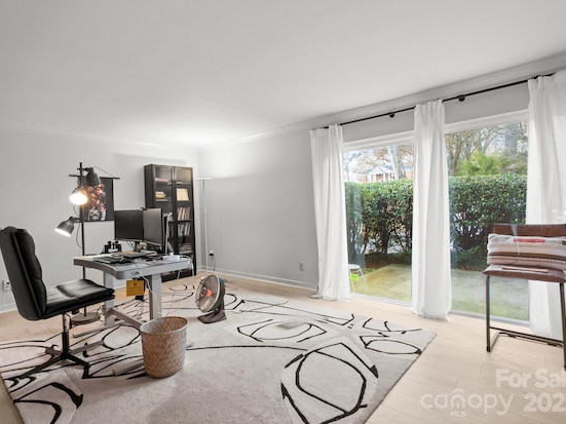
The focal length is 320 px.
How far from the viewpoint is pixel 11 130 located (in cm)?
395

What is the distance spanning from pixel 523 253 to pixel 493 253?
0.64 feet

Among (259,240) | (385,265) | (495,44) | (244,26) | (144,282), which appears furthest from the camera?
(259,240)

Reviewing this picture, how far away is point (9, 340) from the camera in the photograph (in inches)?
117

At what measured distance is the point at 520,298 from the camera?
3.18 metres

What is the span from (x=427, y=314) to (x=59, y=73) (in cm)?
415

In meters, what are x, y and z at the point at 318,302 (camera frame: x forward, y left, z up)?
(4.00, -0.45, -1.13)

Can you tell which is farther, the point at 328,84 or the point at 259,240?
the point at 259,240

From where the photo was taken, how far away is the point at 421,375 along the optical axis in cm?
224

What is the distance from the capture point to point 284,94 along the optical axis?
344 centimetres

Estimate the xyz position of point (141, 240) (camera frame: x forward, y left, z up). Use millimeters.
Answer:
(3139, 1419, -287)

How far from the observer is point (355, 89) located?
3392 millimetres

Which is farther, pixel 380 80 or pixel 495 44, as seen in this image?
pixel 380 80

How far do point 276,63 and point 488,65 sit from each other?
190 centimetres

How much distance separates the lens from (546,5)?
2.04 m

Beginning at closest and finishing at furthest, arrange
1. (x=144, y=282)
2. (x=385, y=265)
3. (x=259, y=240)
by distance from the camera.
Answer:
(x=144, y=282), (x=385, y=265), (x=259, y=240)

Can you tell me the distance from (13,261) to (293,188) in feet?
11.0

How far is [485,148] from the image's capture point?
3316 millimetres

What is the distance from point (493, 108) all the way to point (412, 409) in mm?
2819

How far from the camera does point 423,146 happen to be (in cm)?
343

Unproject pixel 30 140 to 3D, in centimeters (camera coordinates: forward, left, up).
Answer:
(410, 334, 95)

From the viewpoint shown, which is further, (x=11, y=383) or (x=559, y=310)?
(x=559, y=310)

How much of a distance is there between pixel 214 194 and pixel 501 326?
4.61 m
